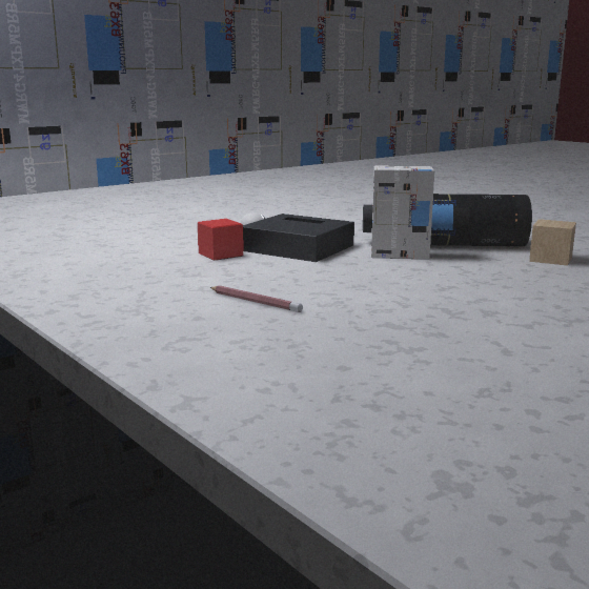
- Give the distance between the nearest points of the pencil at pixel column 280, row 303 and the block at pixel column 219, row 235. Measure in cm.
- 10.3 centimetres
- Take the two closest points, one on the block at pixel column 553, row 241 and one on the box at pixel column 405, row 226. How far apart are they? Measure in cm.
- 9.7 centimetres
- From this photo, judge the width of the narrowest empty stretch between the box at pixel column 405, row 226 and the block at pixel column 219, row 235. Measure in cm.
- 12.9 centimetres
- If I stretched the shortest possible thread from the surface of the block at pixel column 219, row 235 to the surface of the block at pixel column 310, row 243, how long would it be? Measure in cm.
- 0.8 centimetres
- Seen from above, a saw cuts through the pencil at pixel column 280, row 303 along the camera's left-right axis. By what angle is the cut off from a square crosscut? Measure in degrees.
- 54 degrees
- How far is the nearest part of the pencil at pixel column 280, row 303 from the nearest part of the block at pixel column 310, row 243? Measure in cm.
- 12.9 centimetres
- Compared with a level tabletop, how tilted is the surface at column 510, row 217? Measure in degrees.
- 72 degrees
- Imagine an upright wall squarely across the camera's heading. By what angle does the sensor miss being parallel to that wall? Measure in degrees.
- 17 degrees
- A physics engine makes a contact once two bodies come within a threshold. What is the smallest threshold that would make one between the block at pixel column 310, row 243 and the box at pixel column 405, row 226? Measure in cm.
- 2.7 centimetres
